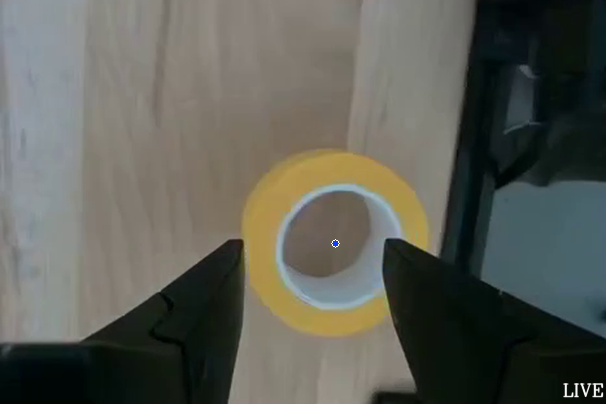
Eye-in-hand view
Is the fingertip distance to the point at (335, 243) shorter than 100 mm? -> Yes.
